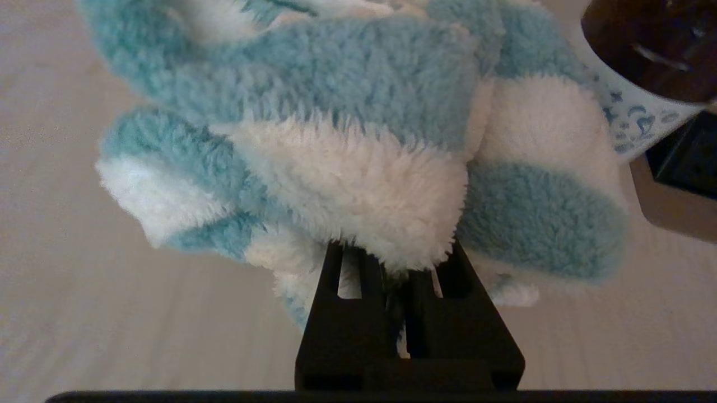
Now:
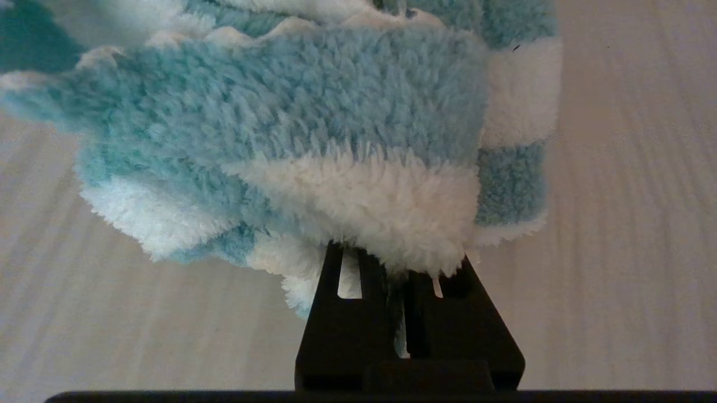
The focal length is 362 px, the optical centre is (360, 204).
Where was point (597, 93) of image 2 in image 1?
[665, 365]
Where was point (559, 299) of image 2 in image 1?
out of view
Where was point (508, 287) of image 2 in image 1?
out of view
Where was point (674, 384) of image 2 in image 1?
out of view
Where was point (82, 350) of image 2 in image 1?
out of view
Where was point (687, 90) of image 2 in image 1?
out of view
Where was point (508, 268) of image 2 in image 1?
out of view
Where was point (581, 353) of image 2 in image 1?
out of view
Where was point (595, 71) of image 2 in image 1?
[660, 338]
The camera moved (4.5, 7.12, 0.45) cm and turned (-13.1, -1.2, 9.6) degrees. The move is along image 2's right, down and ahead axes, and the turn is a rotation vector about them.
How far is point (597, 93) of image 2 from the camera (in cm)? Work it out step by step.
Same point in image 1: (665, 365)
Lens distortion: small
With the camera's turn undone = (665, 365) rotated by (13.1, 1.2, -9.6) degrees = (676, 226)
Disparity in y = 226 − 93 = 133 px
Pixels from centre = 226 − 204 = 22 px
Depth = (focal length × move down − pixels from centre × move ahead) ÷ disparity = (362 × 7.12 − 22 × 0.45) ÷ 133 = (2577.44 − 9.9) ÷ 133 = 2567.54 ÷ 133 = 19.3 cm
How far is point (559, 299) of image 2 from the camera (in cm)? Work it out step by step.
Same point in image 1: out of view, so can't triangulate
Estimated depth ≈ 15.2 cm
